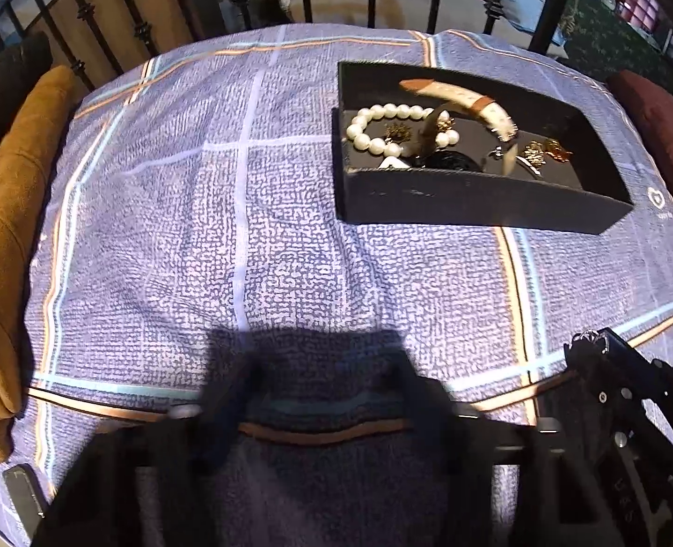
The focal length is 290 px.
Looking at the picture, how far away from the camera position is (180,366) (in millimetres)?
116

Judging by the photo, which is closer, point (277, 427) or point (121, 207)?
point (277, 427)

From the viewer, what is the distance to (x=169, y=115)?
0.603ft

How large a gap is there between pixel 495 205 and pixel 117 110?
1.136ft

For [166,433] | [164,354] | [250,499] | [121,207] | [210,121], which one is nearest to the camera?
[166,433]

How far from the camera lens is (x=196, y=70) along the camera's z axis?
206mm

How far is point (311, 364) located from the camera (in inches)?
4.73

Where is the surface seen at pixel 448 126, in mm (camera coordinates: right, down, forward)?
(78, -101, 169)

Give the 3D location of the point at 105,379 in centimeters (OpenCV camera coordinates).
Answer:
(-12.6, 5.7, 11.1)

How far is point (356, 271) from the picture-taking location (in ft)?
0.450

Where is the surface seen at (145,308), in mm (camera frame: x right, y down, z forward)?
(-101, 18, 127)

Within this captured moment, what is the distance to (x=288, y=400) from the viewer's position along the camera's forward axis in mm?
113

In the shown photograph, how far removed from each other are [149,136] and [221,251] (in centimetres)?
14.0

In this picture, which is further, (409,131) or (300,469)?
(409,131)

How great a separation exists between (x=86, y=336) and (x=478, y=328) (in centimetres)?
22.1

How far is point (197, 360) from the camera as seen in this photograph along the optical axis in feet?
0.387

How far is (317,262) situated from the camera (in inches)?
5.48

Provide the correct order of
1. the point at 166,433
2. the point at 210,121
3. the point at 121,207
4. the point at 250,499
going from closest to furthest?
the point at 166,433
the point at 250,499
the point at 121,207
the point at 210,121

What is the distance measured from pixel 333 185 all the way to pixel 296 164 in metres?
0.027

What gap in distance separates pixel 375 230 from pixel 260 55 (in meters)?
0.220

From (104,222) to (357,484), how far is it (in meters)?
0.217

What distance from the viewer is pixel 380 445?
105 millimetres

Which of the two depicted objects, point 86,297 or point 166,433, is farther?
point 86,297
